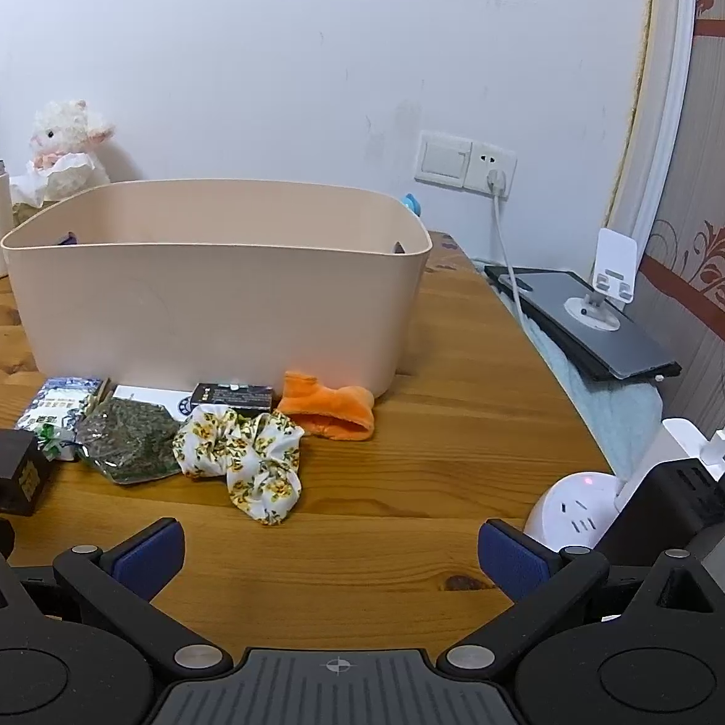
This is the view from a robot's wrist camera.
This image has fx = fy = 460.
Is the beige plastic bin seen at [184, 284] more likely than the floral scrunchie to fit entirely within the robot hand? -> no
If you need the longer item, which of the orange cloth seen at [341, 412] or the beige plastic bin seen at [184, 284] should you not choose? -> the orange cloth
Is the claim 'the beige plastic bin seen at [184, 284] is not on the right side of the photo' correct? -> yes
